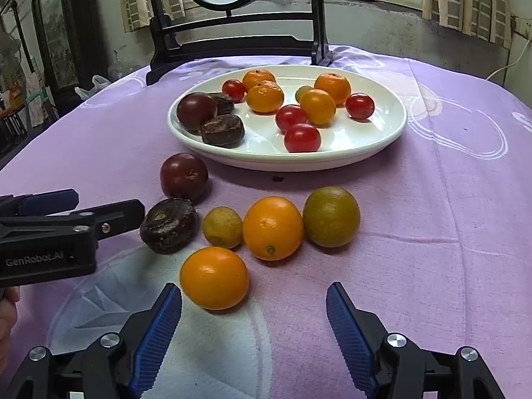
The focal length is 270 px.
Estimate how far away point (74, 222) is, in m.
0.105
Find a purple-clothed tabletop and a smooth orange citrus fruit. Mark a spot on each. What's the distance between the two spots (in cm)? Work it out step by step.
Purple-clothed tabletop: pixel (471, 226), depth ≈ 15.8 cm
Smooth orange citrus fruit: pixel (214, 277), depth ≈ 13.2 cm
Offset across the image ≈ 19.0 cm
Depth offset = 15.8 − 13.2 = 2.6 cm
Total distance = √(offset across the image² + depth offset²) = √(19.0² + 2.6²) = 19.2 cm
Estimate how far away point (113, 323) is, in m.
0.144
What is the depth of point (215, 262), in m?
0.135
